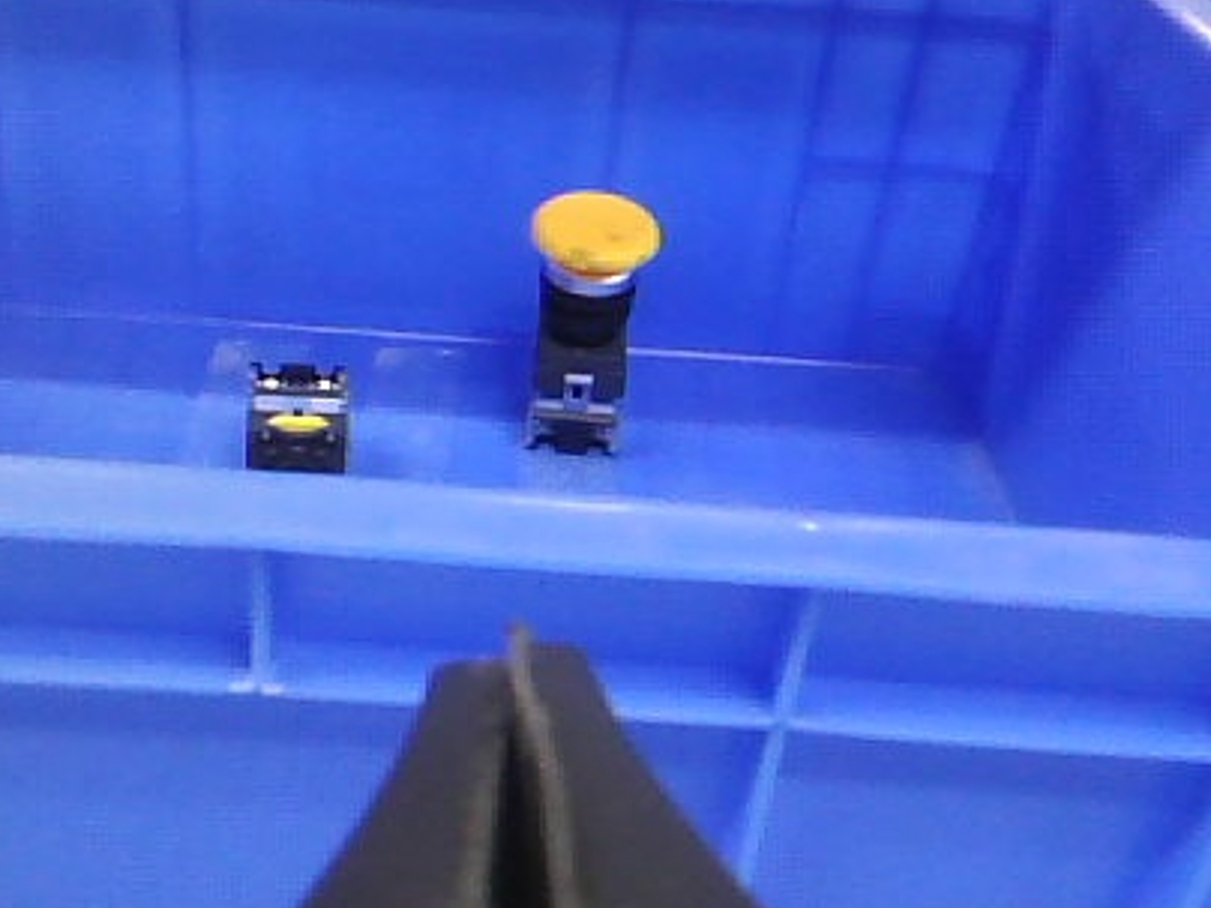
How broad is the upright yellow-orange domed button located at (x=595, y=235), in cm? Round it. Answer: about 4 cm
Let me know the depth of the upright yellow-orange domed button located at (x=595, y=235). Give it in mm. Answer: about 420 mm
